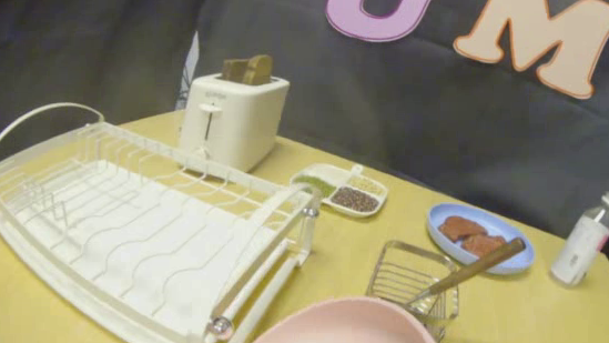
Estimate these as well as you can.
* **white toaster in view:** Yes
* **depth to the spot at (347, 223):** 0.578 m
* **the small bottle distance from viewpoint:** 0.431 m
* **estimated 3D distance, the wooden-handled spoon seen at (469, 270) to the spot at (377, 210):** 0.337 m
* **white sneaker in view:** No
